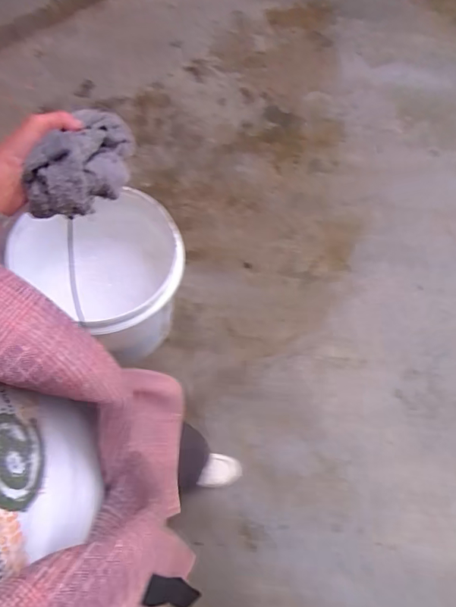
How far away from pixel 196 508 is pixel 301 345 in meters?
0.608

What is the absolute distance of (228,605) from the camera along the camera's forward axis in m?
1.182

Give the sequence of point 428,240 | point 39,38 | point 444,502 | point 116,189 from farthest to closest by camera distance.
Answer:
point 39,38 → point 428,240 → point 444,502 → point 116,189

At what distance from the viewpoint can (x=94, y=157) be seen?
50.2 centimetres

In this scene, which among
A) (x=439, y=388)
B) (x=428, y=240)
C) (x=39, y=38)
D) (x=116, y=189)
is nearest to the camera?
(x=116, y=189)

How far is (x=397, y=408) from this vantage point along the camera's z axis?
1410 mm

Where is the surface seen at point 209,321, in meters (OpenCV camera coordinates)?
(-0.064, 0.064, 1.565)

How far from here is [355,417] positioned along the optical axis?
1396mm

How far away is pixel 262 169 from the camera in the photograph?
6.174 feet

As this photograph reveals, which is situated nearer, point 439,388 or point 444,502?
point 444,502

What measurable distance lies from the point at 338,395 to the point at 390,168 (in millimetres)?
1035

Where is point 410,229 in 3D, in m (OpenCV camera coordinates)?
(0.714, -0.291, 1.728)

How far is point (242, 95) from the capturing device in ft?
6.948

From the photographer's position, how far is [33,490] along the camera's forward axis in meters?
0.264

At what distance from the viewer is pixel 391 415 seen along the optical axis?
1401 mm

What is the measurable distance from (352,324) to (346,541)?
675mm

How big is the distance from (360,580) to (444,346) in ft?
2.542

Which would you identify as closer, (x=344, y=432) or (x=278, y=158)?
(x=344, y=432)

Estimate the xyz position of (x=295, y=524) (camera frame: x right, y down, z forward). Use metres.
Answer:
(0.193, 0.630, 1.269)

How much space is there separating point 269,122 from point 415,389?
1321 millimetres

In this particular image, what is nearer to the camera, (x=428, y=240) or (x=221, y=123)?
(x=428, y=240)

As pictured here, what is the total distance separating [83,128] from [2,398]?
1.125 ft

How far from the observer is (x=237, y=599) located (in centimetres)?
118.9
